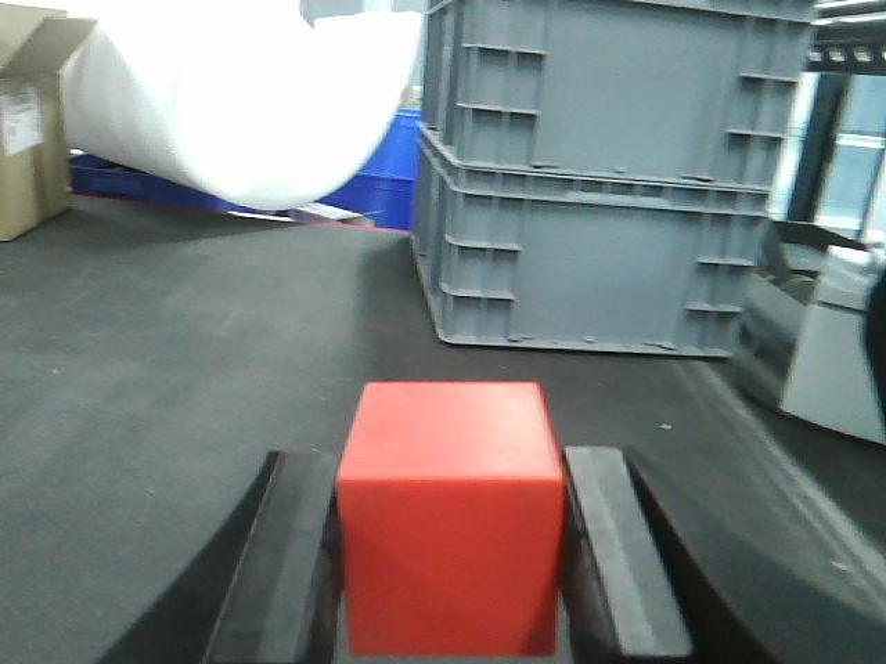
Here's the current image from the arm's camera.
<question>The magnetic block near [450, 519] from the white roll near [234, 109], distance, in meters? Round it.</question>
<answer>~1.20m.</answer>
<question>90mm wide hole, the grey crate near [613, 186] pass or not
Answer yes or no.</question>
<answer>No.</answer>
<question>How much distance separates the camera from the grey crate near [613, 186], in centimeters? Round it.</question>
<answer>~82cm.</answer>
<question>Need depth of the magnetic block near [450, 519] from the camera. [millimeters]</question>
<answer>~99mm.</answer>
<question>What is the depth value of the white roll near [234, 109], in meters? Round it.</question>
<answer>~1.18m.</answer>
